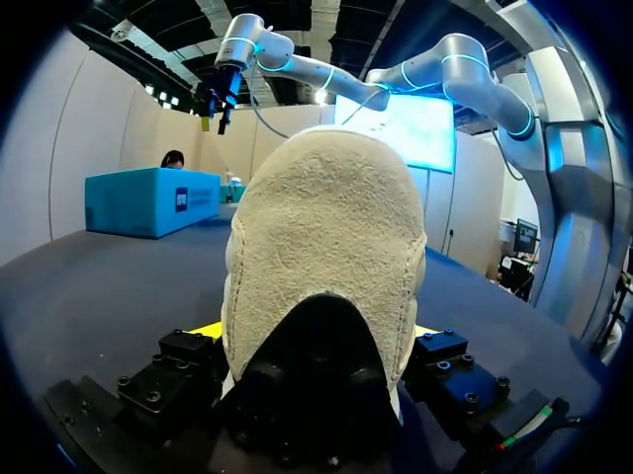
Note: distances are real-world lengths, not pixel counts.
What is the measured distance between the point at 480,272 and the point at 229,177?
318.1 cm

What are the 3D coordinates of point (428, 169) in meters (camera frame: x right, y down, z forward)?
(0.895, -0.569, 1.395)

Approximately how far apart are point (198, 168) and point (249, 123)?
0.944m

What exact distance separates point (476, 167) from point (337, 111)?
1774 mm

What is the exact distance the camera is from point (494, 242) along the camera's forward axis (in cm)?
197.6

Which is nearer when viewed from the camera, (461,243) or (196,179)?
(196,179)

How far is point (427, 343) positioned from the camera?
2.63 inches

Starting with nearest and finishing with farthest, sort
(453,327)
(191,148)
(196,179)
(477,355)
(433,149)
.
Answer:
(477,355) → (453,327) → (196,179) → (433,149) → (191,148)

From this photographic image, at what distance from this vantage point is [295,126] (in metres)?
2.108

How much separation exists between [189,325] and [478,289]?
37.5 cm

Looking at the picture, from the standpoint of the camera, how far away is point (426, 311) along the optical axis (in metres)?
0.192

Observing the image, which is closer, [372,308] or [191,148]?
[372,308]

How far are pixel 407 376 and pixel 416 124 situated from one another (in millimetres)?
1793

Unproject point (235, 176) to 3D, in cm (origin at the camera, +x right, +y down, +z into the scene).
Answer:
(-97.2, -81.2, 237.2)

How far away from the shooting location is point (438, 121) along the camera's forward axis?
1.246 m

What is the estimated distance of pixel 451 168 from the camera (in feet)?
4.227

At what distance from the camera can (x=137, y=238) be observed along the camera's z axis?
31.2 cm

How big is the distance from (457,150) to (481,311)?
8.194ft

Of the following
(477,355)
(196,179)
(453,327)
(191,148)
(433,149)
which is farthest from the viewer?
(191,148)

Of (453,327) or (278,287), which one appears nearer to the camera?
(278,287)

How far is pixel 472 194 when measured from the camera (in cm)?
192.5

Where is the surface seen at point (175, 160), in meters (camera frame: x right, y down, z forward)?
(-1.098, -0.645, 1.297)

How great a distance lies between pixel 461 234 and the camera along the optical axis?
204.9cm
